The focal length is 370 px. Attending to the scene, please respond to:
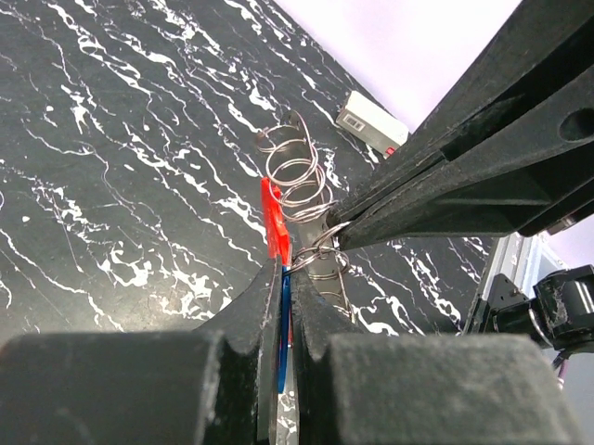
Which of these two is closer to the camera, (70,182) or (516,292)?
(70,182)

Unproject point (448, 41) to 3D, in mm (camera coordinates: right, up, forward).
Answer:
(262, 304, 595)

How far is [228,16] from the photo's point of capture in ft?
1.90

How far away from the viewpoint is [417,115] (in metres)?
0.68

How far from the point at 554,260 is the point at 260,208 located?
0.59 m

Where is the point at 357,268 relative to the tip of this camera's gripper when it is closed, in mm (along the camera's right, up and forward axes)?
(83, -34, 291)

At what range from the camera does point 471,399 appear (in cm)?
3.0

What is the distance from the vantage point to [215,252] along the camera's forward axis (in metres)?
0.36

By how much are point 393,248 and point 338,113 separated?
239 mm

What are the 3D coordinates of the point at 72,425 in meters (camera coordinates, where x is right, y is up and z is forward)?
(-0.018, -0.016, 0.029)

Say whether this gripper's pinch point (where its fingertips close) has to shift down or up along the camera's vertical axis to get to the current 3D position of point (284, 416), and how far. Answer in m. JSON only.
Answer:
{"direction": "down", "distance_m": 0.149}

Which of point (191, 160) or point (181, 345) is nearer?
point (181, 345)

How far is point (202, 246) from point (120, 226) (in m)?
0.08

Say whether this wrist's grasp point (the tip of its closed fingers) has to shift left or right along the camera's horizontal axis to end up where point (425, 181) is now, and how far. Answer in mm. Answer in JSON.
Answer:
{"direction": "right", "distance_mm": 47}

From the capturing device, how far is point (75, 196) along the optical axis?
12.85 inches

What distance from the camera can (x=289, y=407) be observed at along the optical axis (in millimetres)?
322

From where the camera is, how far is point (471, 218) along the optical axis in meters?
0.15

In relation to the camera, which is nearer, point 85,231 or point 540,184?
point 540,184

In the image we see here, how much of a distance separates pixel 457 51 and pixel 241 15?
1.185 ft

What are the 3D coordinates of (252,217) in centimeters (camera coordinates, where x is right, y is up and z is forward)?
(-4.2, 0.8, 40.6)

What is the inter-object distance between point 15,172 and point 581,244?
849mm

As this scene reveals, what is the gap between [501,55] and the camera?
4.40 inches

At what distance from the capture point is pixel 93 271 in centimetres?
30.3

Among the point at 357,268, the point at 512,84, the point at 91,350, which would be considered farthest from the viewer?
the point at 357,268

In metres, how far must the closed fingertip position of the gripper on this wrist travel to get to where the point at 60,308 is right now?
0.22

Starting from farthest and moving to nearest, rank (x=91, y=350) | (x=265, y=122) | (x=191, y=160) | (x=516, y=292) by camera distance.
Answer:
(x=516, y=292) > (x=265, y=122) > (x=191, y=160) > (x=91, y=350)
